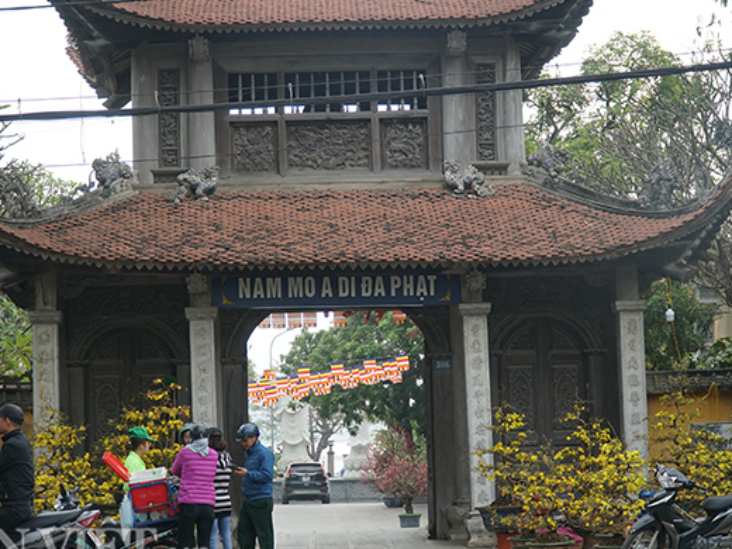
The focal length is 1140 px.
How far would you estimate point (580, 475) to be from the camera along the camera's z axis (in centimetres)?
1428

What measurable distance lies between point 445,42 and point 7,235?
7574 mm

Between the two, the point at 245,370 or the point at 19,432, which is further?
the point at 245,370

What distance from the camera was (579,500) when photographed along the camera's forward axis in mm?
14236

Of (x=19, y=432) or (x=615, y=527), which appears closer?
(x=19, y=432)

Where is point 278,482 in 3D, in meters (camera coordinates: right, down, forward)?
(-2.95, 6.95, 37.99)

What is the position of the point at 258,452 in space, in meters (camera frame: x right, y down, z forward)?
(-1.18, 1.95, 12.45)

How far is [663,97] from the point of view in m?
23.9

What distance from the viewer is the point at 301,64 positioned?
1810 cm

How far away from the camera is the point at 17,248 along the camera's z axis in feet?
47.1

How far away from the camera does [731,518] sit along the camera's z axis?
11984mm

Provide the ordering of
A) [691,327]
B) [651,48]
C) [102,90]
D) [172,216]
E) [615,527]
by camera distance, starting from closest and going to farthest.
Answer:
[615,527]
[172,216]
[102,90]
[691,327]
[651,48]

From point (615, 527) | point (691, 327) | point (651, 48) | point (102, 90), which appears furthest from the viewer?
point (651, 48)

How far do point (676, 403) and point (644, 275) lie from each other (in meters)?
2.00

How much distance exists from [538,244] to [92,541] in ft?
24.2

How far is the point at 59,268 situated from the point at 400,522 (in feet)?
32.7

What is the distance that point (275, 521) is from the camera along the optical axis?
2373cm

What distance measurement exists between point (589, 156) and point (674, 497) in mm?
16640

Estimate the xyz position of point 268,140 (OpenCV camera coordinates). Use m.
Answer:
(-1.54, -2.12, 17.87)

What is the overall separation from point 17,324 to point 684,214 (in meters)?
16.2

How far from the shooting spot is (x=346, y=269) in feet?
51.2

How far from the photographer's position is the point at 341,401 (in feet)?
119

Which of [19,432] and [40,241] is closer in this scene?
[19,432]
